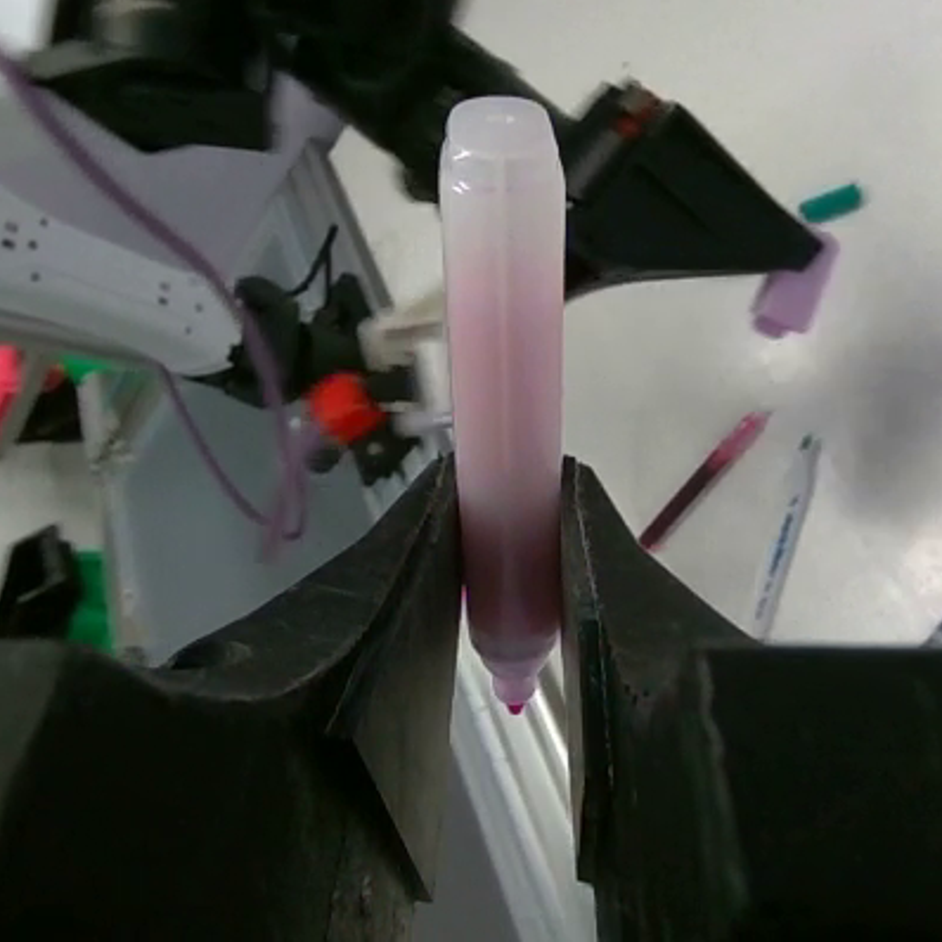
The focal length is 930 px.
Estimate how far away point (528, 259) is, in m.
0.110
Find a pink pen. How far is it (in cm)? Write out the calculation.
Pixel: (500, 351)
Opposite edges: (453, 405), (562, 405)
Span in pixels = 562 - 453 = 109 px
Real span ~ 1.4 cm
Distance from the camera = focal length * real span / span in pixels = 930 * 1.4 / 109 = 11.9 cm
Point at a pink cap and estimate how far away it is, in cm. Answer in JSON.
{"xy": [794, 297], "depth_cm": 36.0}
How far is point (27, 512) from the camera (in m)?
2.121
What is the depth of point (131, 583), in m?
1.067
